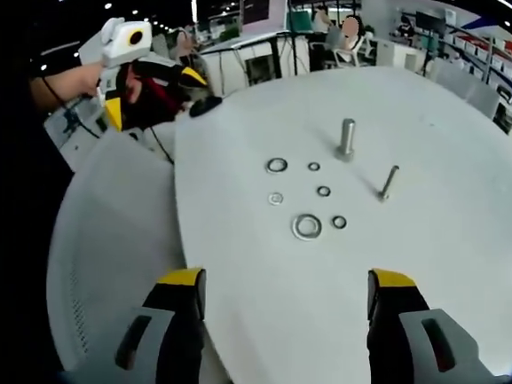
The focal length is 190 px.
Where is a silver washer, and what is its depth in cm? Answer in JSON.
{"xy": [305, 226], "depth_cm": 22.3}
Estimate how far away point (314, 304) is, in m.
0.163
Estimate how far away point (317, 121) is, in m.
0.369
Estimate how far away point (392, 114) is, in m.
0.375
